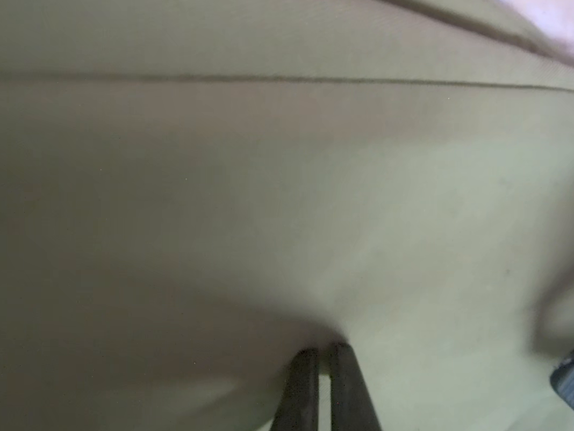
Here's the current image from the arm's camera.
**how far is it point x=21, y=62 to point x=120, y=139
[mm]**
16 mm.

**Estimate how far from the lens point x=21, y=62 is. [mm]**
52 mm.

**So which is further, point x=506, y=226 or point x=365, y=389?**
Point x=506, y=226.

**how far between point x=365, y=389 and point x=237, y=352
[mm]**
28 mm.

